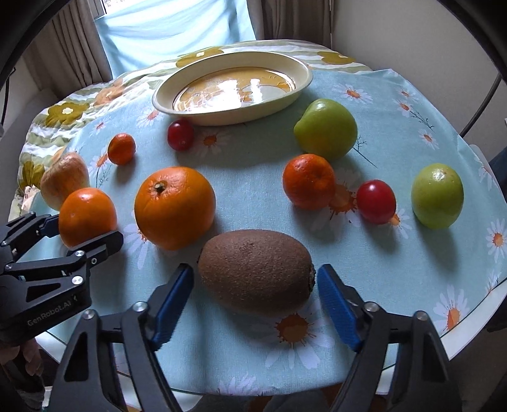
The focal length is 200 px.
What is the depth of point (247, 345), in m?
0.102
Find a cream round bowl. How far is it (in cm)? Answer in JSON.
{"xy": [164, 98], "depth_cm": 19.9}
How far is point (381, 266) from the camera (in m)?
0.116
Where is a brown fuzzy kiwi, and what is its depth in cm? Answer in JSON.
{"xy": [261, 272], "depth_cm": 8.9}
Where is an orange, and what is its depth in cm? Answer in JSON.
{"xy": [175, 202], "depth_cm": 10.3}
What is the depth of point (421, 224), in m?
0.124
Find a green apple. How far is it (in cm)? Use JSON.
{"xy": [326, 131], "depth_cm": 12.5}
